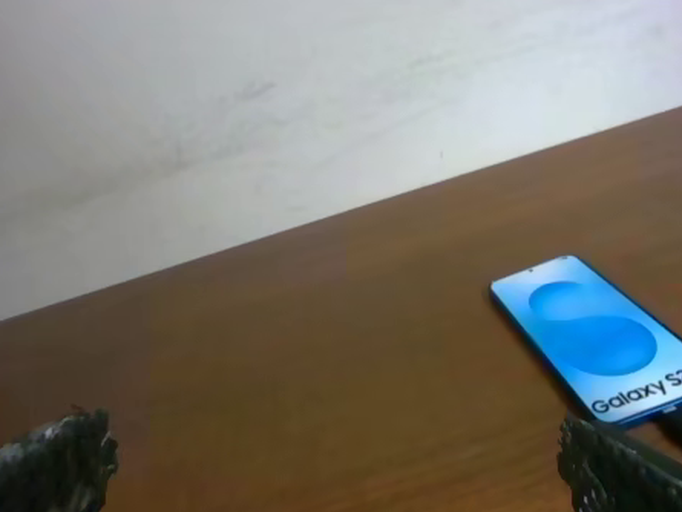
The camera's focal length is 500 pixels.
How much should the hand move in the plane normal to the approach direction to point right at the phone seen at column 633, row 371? right 16.9 cm, down 11.2 cm
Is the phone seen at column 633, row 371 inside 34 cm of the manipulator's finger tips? yes
